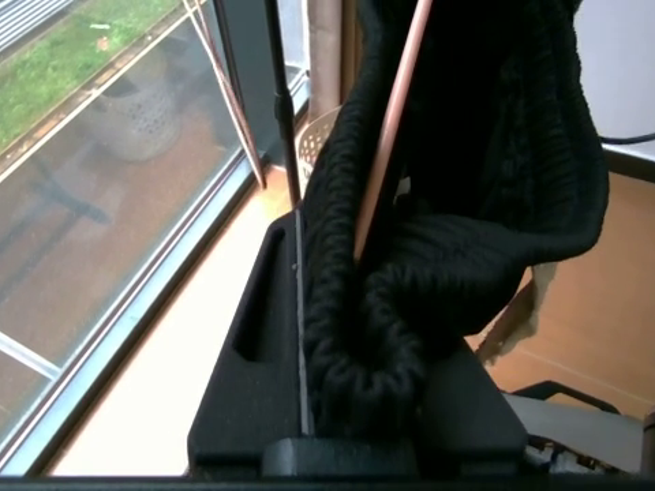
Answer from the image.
what is distance of the spot at [573, 322] to the camera
Roughly is fine.
Roughly 4 feet from the viewpoint.
Which lies at the greater depth: the spot at [629, 265] or the spot at [137, 419]?
The spot at [629, 265] lies farther out.
The spot at [141, 329] is how far from the camera? Roughly is fine.
Somewhere near 5 feet.
distance camera the spot at [205, 364]
Roughly is fine.
Maybe 4 feet.
The spot at [180, 315]: less than 2 feet from camera?
No.
